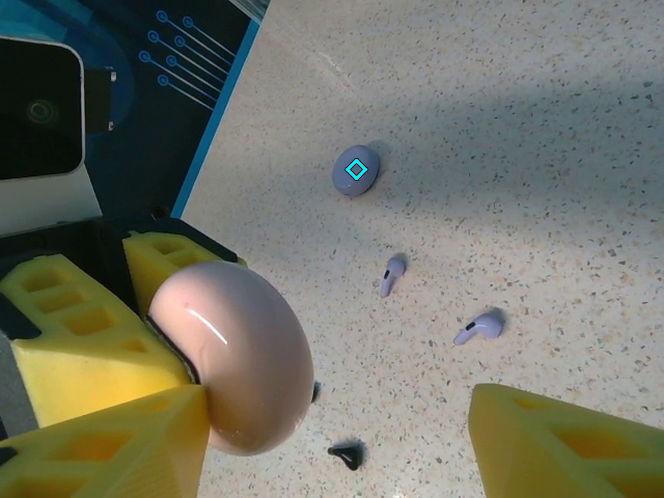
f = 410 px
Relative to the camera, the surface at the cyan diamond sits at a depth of 37.0 cm.
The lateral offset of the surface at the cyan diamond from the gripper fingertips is 1.8 cm to the right.
